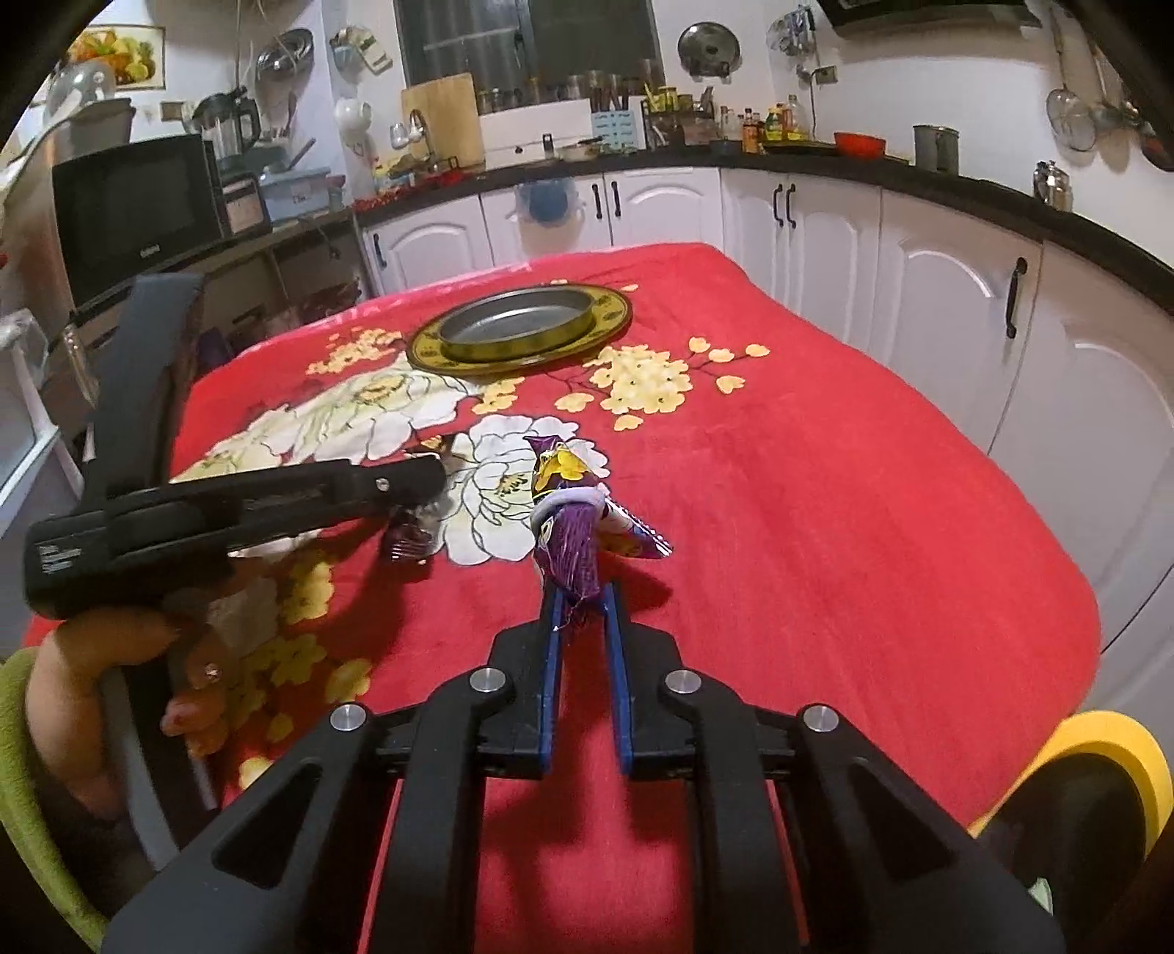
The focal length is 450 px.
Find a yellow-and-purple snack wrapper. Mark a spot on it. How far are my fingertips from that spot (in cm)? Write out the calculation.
Where the fingertips would meet: at (587, 606), depth ≈ 12.9 cm
Yellow-and-purple snack wrapper: at (577, 521), depth ≈ 12.4 cm
Ahead = object depth - fingertip depth = 12.4 - 12.9 = -0.5 cm
Right of the fingertips ≈ -0.3 cm
Down from the fingertips ≈ -2.6 cm
Straight-line distance = sqrt(ahead^2 + right^2 + down^2) = sqrt((-0.5)^2 + (-0.3)^2 + (-2.6)^2) = 2.7 cm
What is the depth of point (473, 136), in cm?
149.3
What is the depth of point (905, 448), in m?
0.20
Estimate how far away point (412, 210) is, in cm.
123.9
